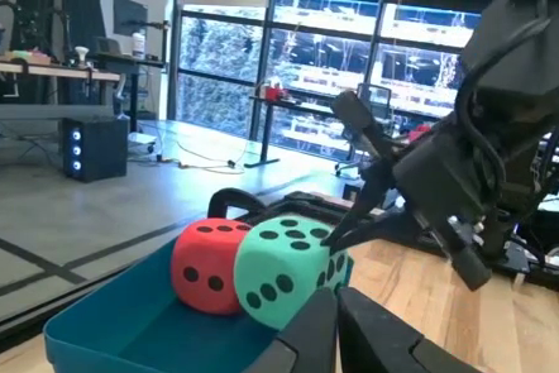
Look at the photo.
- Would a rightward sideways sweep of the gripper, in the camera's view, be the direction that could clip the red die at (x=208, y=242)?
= no
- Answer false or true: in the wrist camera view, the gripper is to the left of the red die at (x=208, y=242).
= false
